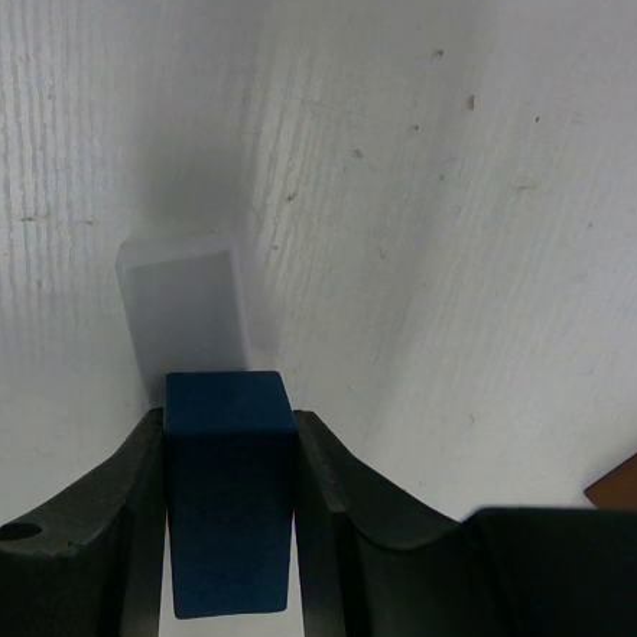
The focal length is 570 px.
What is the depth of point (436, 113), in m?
0.140
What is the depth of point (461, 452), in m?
0.193
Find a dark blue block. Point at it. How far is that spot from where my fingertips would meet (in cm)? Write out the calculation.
Where the fingertips would meet: pixel (235, 408), depth ≈ 14.9 cm
Dark blue block: pixel (231, 428), depth ≈ 12.6 cm
Forward = object depth - fingertip depth = 12.6 - 14.9 = -2.3 cm
Right of the fingertips ≈ -0.1 cm
Down from the fingertips ≈ 0.2 cm
Straight-line distance = √(forward² + right² + down²) = √((-2.3)² + (-0.1)² + 0.2²) = 2.3 cm
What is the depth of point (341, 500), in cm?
8.5
